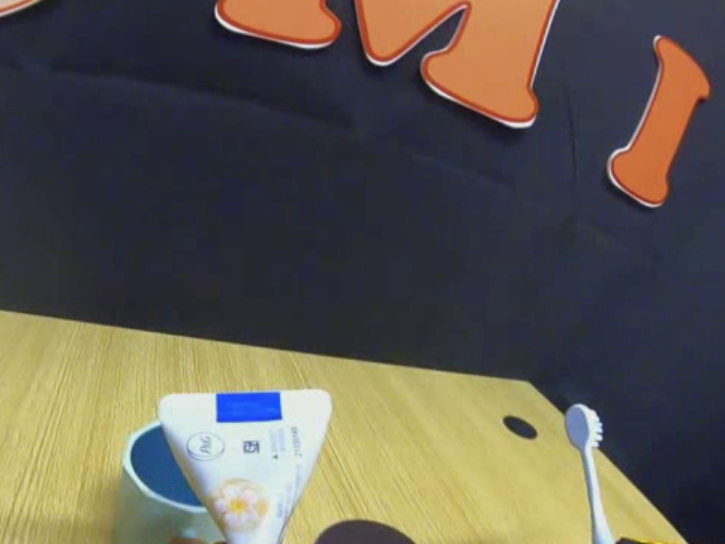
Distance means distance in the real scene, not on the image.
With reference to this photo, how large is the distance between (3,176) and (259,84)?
0.833ft

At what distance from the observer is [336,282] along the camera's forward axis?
1.657 feet

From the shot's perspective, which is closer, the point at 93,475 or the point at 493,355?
the point at 93,475

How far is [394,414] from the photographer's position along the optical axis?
0.557 m

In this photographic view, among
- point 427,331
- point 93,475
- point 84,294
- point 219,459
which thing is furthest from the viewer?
point 427,331

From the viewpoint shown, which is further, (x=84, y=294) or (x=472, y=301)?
(x=472, y=301)

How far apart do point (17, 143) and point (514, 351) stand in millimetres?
649

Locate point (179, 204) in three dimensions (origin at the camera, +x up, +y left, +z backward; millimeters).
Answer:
(75, 165, -417)

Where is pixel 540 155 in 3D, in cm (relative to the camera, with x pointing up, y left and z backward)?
(15.6, -21.0, -51.7)

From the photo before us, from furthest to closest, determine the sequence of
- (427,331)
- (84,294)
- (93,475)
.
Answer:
(427,331) > (84,294) > (93,475)

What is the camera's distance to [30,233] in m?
0.375

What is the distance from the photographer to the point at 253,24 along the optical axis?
1.205 ft

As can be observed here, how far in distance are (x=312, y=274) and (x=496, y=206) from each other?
0.743 feet

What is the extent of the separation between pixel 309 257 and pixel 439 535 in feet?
1.098

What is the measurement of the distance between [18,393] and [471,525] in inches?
18.57

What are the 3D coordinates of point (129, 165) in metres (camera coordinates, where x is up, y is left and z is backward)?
(0.116, 0.201, -0.386)

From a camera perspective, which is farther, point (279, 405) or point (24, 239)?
point (24, 239)

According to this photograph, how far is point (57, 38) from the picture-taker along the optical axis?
313mm

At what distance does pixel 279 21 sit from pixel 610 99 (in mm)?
407

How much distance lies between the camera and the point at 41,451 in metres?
0.300

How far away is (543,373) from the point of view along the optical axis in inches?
26.62

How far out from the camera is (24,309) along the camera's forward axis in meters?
0.402

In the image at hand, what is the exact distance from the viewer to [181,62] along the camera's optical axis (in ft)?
1.194
